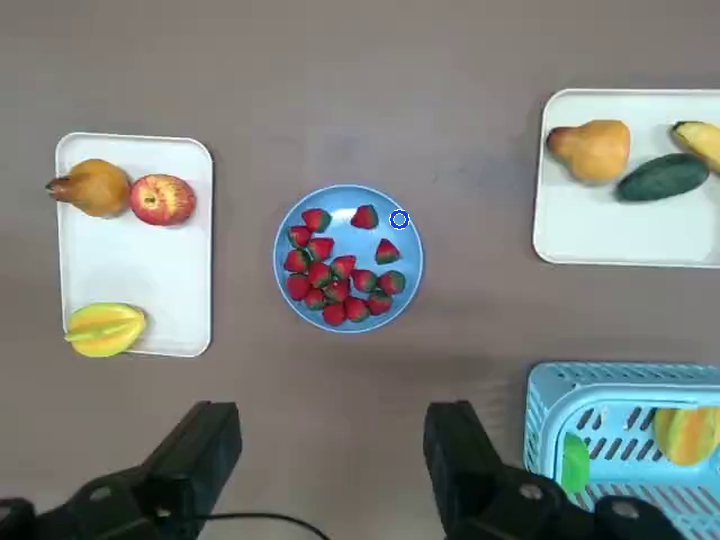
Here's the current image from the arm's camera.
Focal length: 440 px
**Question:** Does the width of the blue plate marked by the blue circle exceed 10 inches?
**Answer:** no

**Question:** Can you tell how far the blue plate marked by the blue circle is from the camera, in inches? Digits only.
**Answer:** 22.6

